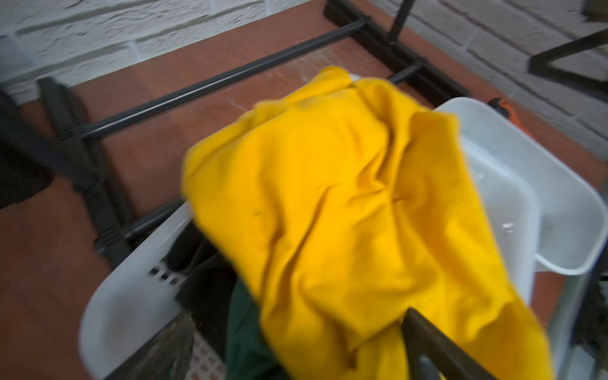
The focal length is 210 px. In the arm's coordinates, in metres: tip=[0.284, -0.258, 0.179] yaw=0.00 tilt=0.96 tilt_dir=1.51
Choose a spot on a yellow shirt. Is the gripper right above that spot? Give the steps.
Yellow shirt: pixel (330, 193)
Where the gripper would land: (286, 317)
Gap right in the picture ≈ 0.019 m
Gap up in the picture ≈ 0.063 m
Picture right, in the arm's axes = (cos(yaw), sin(yaw)) = (cos(0.00), sin(0.00)) = (1.000, 0.000)
Picture up, in the arm's axes = (-sin(yaw), cos(yaw)) = (0.000, 1.000)
Move = gap right · picture right + gap up · picture up = 0.019 · (1.000, 0.000) + 0.063 · (0.000, 1.000) = (0.019, 0.063) m
Target = tip + move = (0.284, -0.258) + (0.019, 0.063) = (0.303, -0.195) m
Length of the move = √(0.019² + 0.063²) = 0.066 m
Lined up (within 0.02 m)? 0.066 ≥ 0.02, so no
